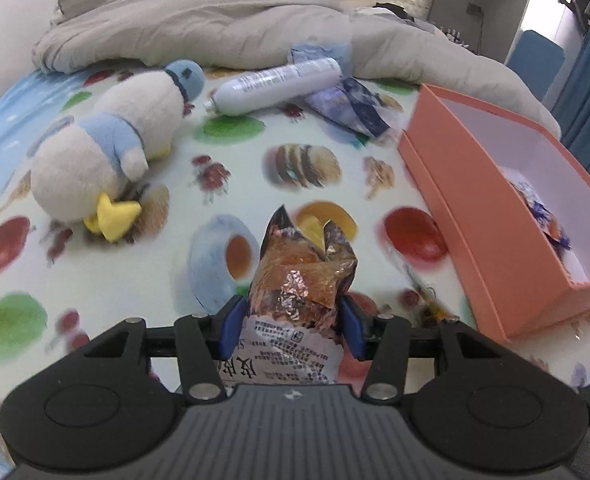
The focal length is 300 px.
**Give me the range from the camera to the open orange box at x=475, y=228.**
0.268 m

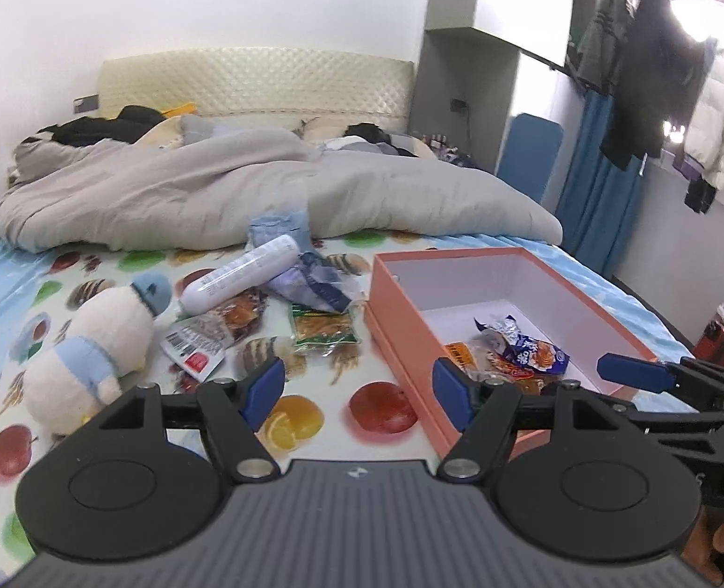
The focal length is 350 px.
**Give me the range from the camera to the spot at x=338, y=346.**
0.493 m

